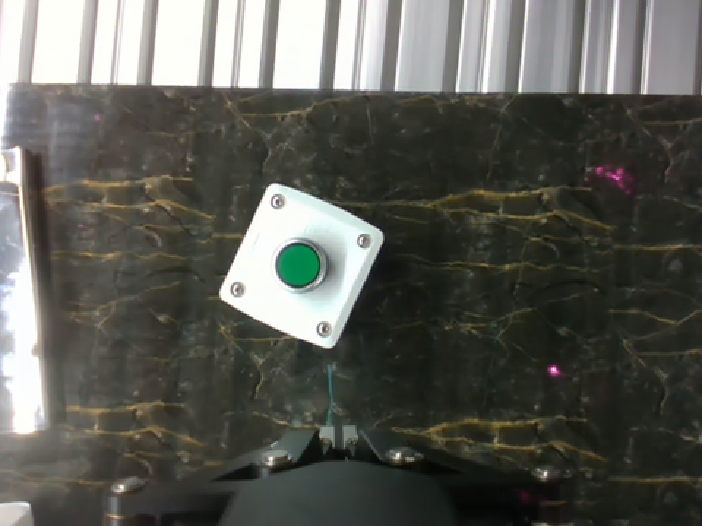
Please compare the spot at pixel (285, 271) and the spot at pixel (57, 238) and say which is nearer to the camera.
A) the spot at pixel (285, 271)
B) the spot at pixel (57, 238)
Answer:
A) the spot at pixel (285, 271)
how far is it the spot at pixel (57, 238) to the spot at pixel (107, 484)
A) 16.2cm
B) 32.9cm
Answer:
A) 16.2cm
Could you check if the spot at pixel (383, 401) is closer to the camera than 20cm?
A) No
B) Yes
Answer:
A) No
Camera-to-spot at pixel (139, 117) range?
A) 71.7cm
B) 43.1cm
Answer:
B) 43.1cm
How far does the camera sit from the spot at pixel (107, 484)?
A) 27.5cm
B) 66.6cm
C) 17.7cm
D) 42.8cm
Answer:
D) 42.8cm
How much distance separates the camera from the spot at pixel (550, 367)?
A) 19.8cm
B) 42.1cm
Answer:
B) 42.1cm
